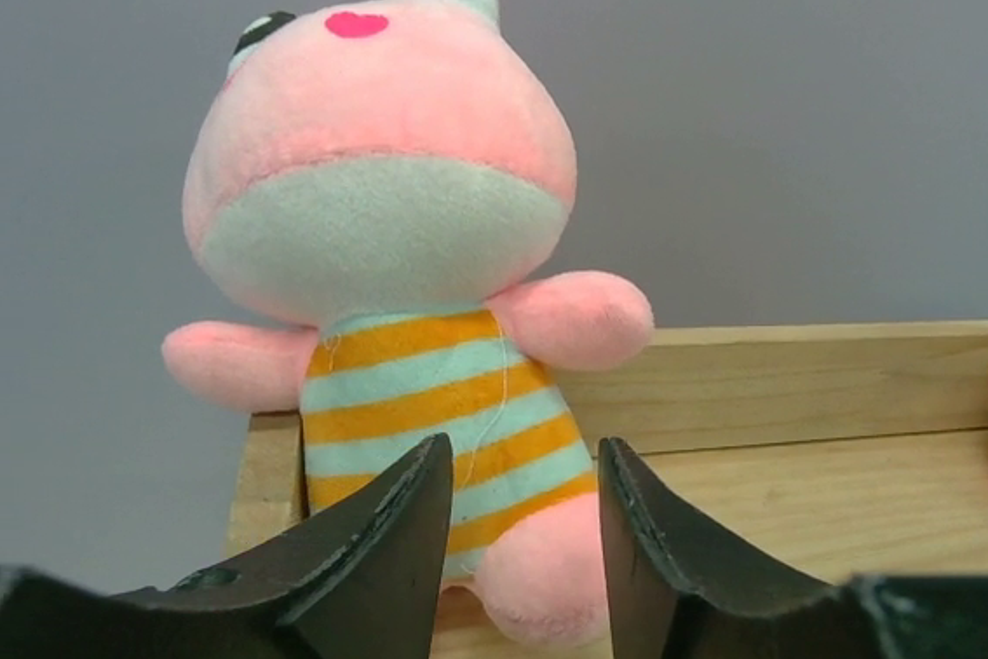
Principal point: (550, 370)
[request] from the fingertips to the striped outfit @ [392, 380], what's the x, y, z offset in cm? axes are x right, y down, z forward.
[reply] (-3.6, -1.4, 3.0)
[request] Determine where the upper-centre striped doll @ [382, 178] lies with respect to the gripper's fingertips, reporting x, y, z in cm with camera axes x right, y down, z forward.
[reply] (-3.5, -6.2, 1.2)
